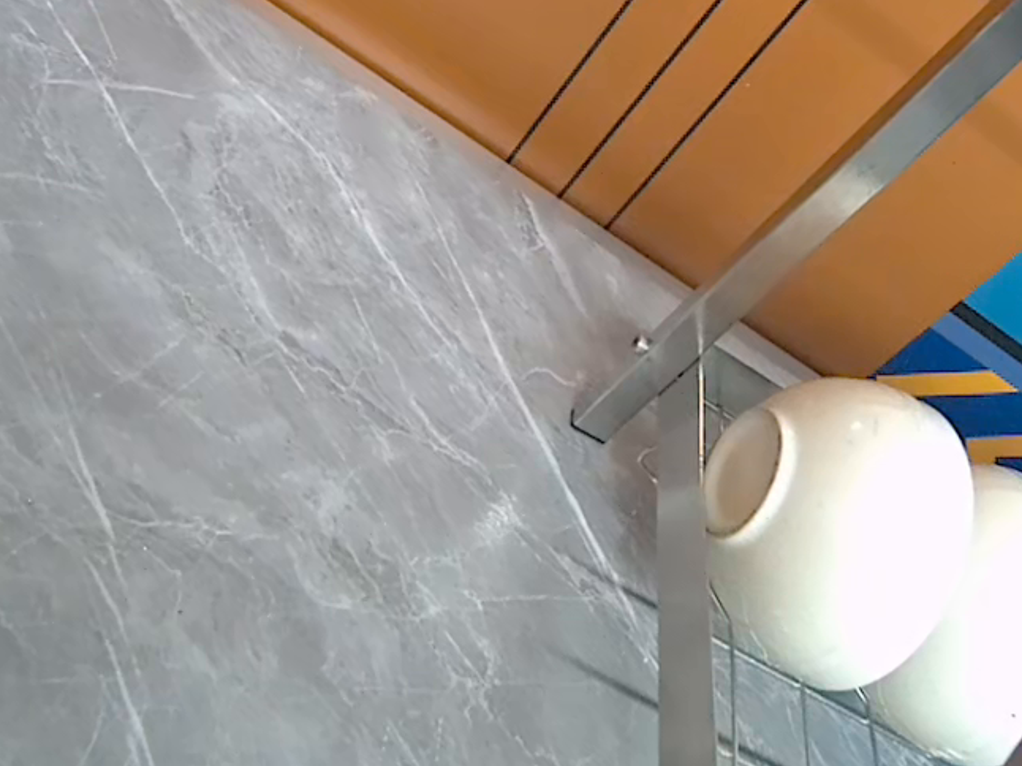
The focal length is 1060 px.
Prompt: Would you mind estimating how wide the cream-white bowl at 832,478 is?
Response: 9.1 cm

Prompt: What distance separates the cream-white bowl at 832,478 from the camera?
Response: 37.9 cm

